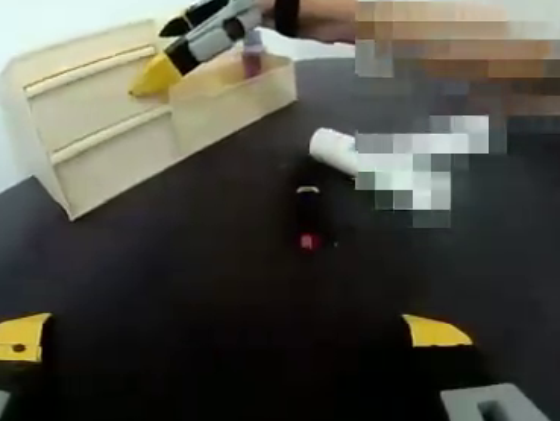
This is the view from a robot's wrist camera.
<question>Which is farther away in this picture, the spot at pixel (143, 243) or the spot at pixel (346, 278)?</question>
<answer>the spot at pixel (143, 243)</answer>
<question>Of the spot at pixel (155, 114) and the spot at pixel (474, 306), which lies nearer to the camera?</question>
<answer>the spot at pixel (474, 306)</answer>
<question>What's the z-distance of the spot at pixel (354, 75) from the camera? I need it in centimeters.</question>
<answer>56.4 cm</answer>
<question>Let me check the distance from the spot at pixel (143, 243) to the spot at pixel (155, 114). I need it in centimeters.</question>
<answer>13.5 cm</answer>
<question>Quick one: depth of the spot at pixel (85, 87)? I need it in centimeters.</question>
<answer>21.3 cm</answer>
